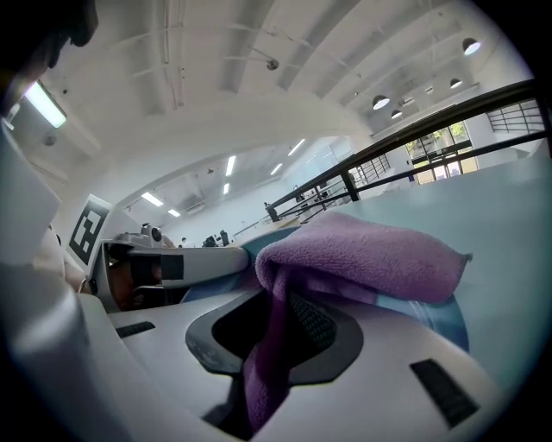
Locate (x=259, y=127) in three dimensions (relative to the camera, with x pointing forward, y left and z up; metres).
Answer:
(2.240, 0.365, 1.904)

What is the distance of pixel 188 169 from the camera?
1.729 metres

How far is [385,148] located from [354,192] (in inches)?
14.71

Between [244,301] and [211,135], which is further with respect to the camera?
[211,135]

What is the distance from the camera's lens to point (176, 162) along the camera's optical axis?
5.084 feet

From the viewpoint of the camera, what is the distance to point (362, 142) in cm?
430.5

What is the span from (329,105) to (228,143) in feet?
13.315

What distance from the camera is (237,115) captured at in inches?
80.57

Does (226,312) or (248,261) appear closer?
(226,312)

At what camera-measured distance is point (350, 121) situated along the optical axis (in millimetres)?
3921

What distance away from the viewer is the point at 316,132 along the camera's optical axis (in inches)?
118.30

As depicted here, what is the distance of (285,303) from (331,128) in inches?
185.55

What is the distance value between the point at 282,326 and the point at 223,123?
281.3 cm

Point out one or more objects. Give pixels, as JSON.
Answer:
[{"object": "cloth", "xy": [371, 255]}, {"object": "blue plate", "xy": [450, 327]}]

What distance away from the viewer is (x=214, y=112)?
6.054 feet

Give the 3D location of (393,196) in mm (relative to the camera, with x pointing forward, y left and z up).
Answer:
(468, -527, 120)

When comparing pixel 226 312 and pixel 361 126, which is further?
pixel 361 126

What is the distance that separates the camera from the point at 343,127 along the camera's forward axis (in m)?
3.669
